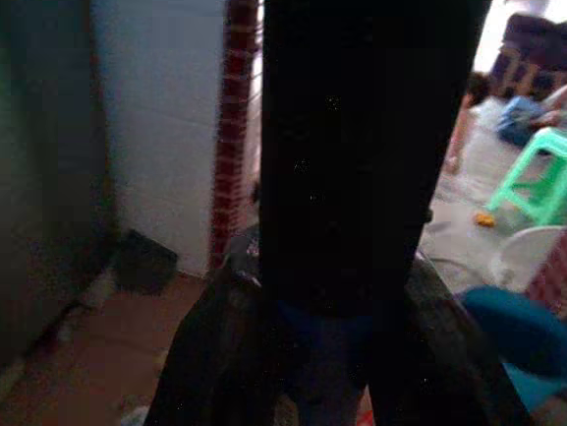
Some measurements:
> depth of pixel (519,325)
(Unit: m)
0.959 m
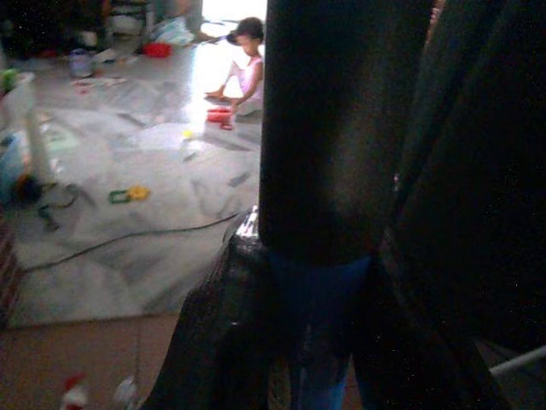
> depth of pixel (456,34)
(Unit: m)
0.660 m
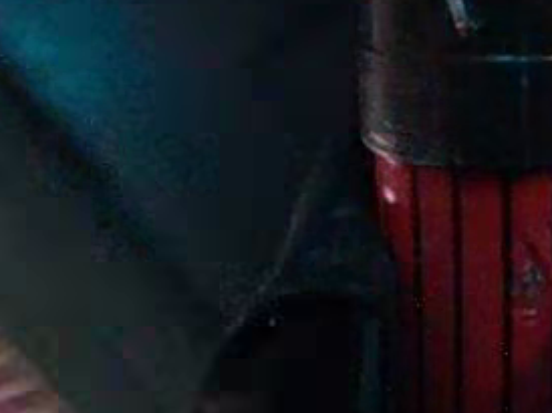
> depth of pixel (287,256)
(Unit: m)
0.070 m
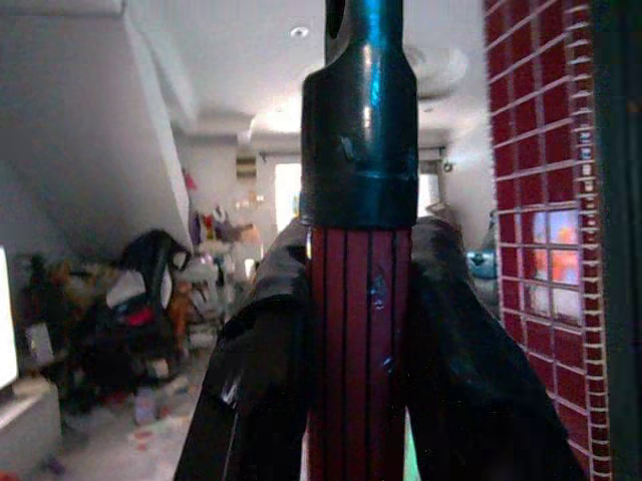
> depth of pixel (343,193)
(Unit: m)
0.069 m
